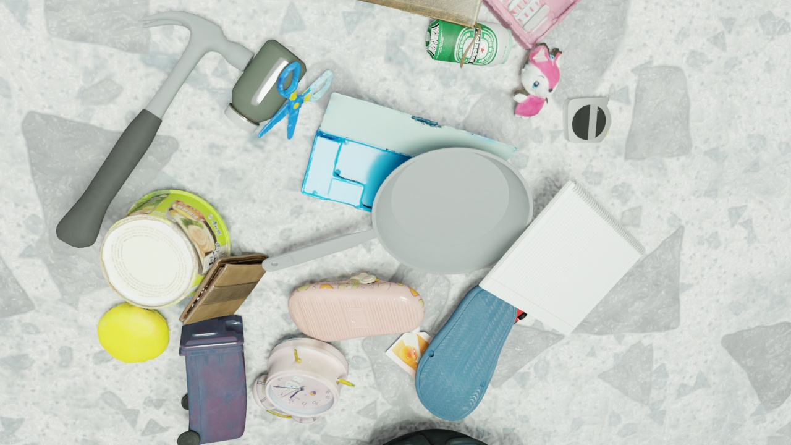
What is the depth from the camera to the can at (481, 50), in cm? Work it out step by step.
Opposite edges: (426, 40), (512, 45)
Physical size parallel to the image plane ≈ 10.8 cm
Apparent size = sqrt((512 - 426)^2 + (45 - 40)^2) = 86 px
Focal length ≈ 570 px
Distance = focal length * physical size / apparent size = 570 * 10.8 / 86 = 71.6 cm
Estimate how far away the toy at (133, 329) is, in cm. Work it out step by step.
Opposite edges: (96, 332), (169, 332)
Physical size parallel to the image plane ≈ 10.0 cm
Apparent size = 169 - 96 = 73 px
Distance = focal length * physical size / apparent size = 570 * 10.0 / 73 = 78.1 cm
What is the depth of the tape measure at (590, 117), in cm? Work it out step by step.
Opposite edges: (563, 119), (611, 119)
Physical size parallel to the image plane ≈ 6.6 cm
Apparent size = 611 - 563 = 48 px
Distance = focal length * physical size / apparent size = 570 * 6.6 / 48 = 78.4 cm
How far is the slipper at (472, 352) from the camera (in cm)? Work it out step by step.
Opposite edges: (498, 297), (431, 413)
Physical size parallel to the image plane ≈ 19.4 cm
Apparent size = sqrt((498 - 431)^2 + (413 - 297)^2) = 134 px
Distance = focal length * physical size / apparent size = 570 * 19.4 / 134 = 82.5 cm
